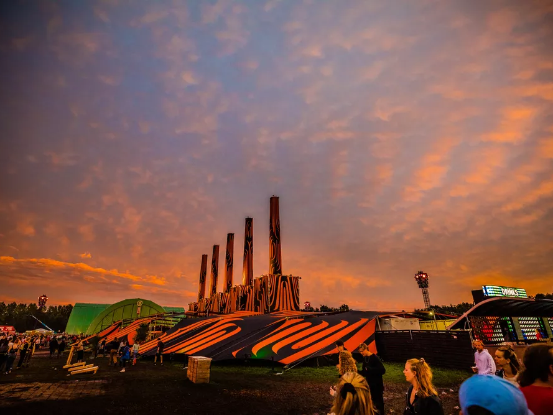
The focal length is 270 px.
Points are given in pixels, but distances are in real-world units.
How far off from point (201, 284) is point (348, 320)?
50846 mm

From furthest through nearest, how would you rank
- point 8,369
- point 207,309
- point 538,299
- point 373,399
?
point 207,309, point 538,299, point 8,369, point 373,399

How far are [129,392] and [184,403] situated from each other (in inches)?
95.4

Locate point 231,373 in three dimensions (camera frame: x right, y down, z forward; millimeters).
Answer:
(-2215, 8115, 12703)

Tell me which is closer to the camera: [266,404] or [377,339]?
[266,404]

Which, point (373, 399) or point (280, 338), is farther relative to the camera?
point (280, 338)

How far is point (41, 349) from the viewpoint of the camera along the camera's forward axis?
31.0m

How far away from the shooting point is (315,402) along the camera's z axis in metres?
7.81

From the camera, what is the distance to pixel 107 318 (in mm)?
47619

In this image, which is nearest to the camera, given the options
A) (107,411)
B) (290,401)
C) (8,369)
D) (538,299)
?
(107,411)

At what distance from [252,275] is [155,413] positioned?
122ft

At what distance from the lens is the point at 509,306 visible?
20.9 m

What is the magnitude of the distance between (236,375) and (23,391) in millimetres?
7534

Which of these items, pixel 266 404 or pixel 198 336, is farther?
pixel 198 336

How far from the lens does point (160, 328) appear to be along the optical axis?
3094cm

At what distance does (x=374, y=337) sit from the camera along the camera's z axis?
55.4 feet

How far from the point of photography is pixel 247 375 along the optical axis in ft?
39.7

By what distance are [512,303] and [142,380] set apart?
996 inches

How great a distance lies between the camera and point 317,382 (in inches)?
418

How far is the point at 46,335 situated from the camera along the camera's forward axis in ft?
126

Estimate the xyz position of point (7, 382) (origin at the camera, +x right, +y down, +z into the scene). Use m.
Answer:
(-10.01, 6.60, 9.59)

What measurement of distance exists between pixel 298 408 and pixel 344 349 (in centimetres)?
393

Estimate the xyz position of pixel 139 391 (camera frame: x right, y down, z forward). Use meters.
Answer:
(-4.60, 6.23, 8.70)
